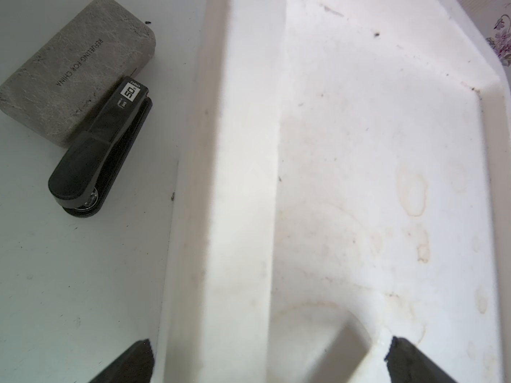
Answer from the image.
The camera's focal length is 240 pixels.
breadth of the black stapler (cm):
5.2
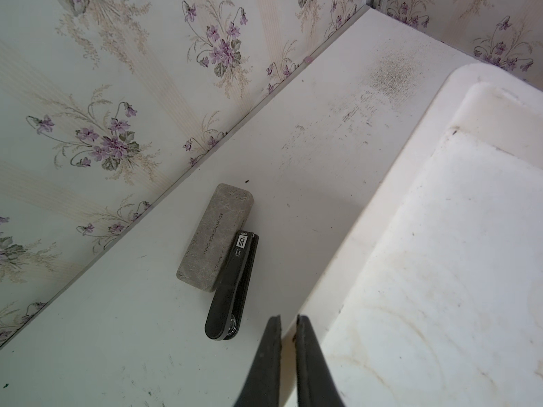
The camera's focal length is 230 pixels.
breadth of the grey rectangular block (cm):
6.4
